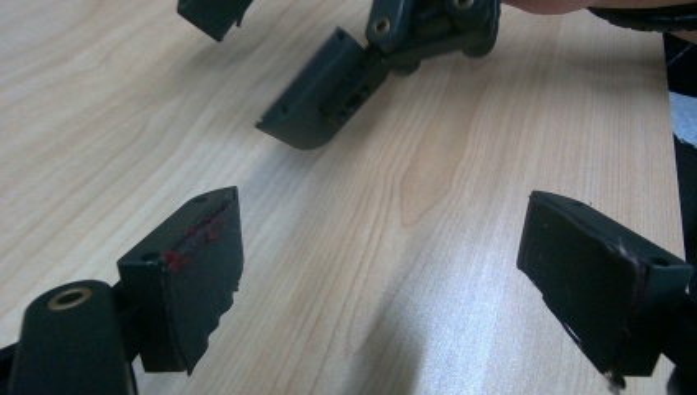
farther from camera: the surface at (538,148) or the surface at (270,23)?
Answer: My answer is the surface at (270,23).
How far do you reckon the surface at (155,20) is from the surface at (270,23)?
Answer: Looks like 0.067 m.
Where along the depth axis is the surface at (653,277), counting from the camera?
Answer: The camera is 0.062 m from the surface at (653,277).
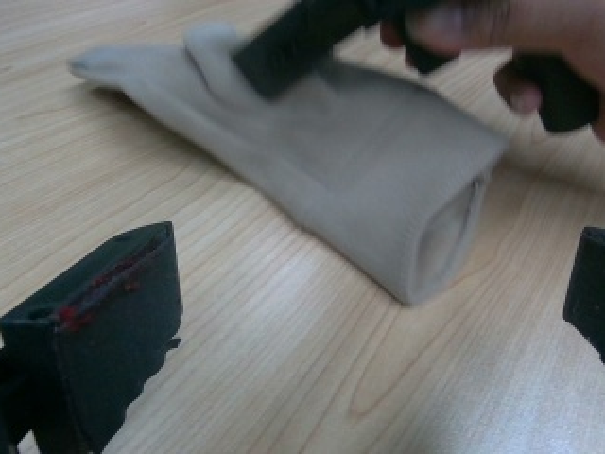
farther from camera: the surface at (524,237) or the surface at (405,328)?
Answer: My answer is the surface at (524,237).
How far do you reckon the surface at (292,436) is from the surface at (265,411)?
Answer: Looks like 0.011 m.
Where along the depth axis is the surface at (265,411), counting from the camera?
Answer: The camera is 0.126 m from the surface at (265,411).
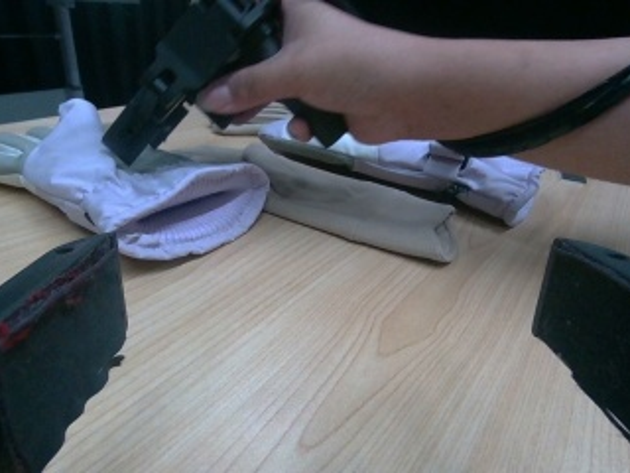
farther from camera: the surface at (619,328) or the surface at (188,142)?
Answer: My answer is the surface at (188,142).
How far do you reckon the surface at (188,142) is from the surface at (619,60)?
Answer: Looks like 0.353 m.
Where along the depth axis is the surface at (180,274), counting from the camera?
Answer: The camera is 0.228 m from the surface at (180,274).
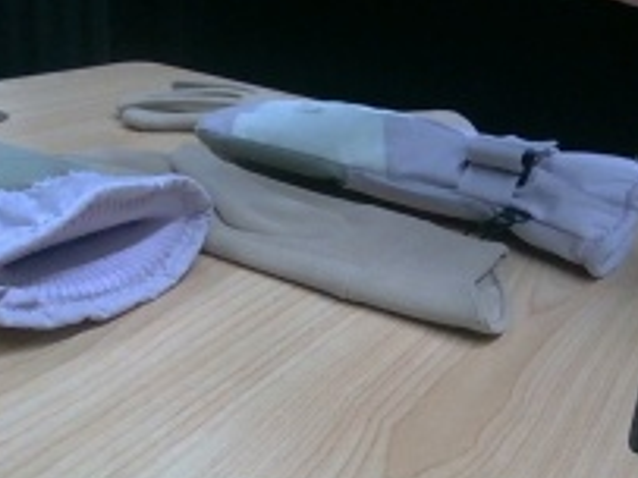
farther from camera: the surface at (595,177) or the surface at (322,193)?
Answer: My answer is the surface at (322,193).
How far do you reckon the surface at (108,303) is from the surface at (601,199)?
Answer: Looks like 0.227 m.
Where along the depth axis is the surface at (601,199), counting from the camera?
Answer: The camera is 0.330 m from the surface at (601,199).
